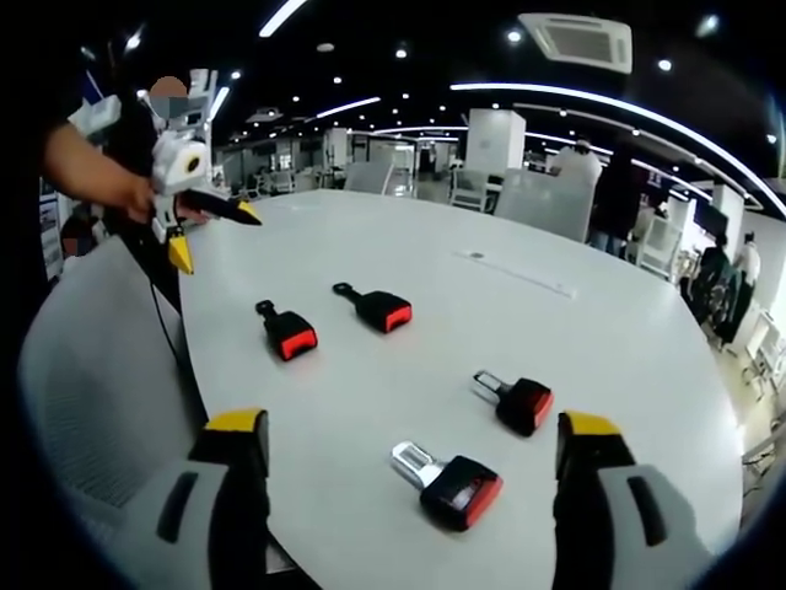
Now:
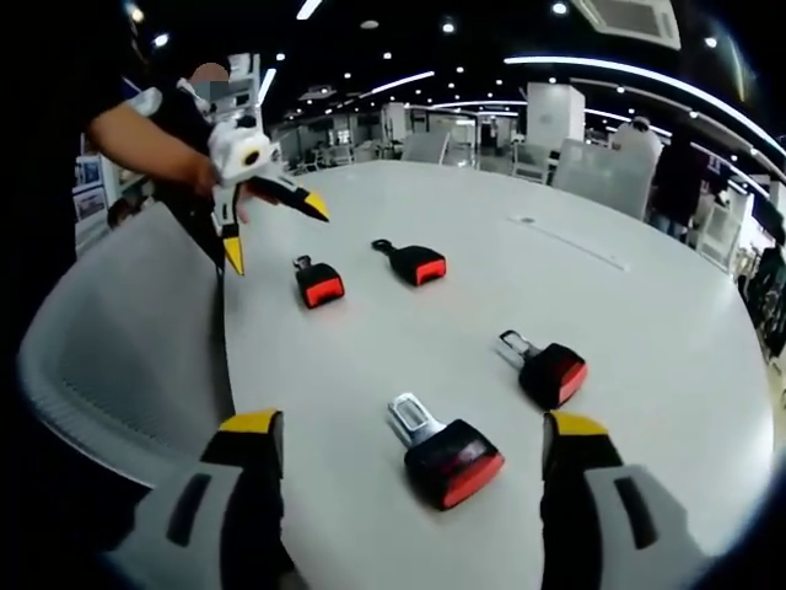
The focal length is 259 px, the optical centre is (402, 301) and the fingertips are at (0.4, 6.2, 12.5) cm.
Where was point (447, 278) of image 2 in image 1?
[412, 322]
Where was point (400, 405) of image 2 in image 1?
[403, 452]
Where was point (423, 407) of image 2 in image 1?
[422, 451]
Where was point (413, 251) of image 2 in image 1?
[377, 297]
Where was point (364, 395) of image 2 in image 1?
[360, 445]
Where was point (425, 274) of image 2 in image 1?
[394, 321]
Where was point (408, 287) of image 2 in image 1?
[377, 333]
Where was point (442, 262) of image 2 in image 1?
[409, 308]
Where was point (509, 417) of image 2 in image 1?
[495, 447]
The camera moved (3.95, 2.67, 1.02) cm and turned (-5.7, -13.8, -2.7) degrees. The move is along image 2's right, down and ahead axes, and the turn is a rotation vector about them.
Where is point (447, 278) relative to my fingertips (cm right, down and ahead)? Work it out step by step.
In image 1: (412, 322)
Lens distortion: small
Corrected for the turn = (412, 322) rotated by (5.7, 13.8, 2.7) degrees = (476, 298)
Shift in x = 476 - 447 = 29 px
Pixels from centre = 476 - 402 = 74 px
Depth = (focal length * move right - pixels from centre * move ahead) / shift = (259 * 3.95 - 74 * 1.02) / 29 = (1023.05 - 75.48) / 29 = 947.57 / 29 = 32.7 cm
Right of the camera = (x - centre x) * depth / focal length = (447 - 402) * 32.7 / 259 = 5.7 cm
Down from the camera = (y - centre y) * depth / focal length = (278 - 301) * 32.7 / 259 = -2.9 cm
From the fingertips = (right, down, depth) - fingertips = (5.7, -2.9, 32.7) - (0.4, 6.2, 12.5) = (5.3, -9.1, 20.2) cm
Between the fingers? no
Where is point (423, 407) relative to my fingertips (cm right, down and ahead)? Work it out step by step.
In image 1: (422, 451)
Lens distortion: noticeable, but triangulation still works here
Corrected for the turn = (422, 451) rotated by (5.7, 13.8, 2.7) degrees = (478, 426)
Shift in x = 478 - 423 = 55 px
Pixels from centre = 478 - 402 = 76 px
Depth = (focal length * move right - pixels from centre * move ahead) / shift = (259 * 3.95 - 76 * 1.02) / 55 = (1023.05 - 77.52) / 55 = 945.53 / 55 = 17.2 cm
Right of the camera: about 1.4 cm
Down from the camera: about 7.5 cm
From the fingertips = (right, down, depth) - fingertips = (1.4, 7.5, 17.2) - (0.4, 6.2, 12.5) = (1.0, 1.3, 4.7) cm
Between the fingers? no
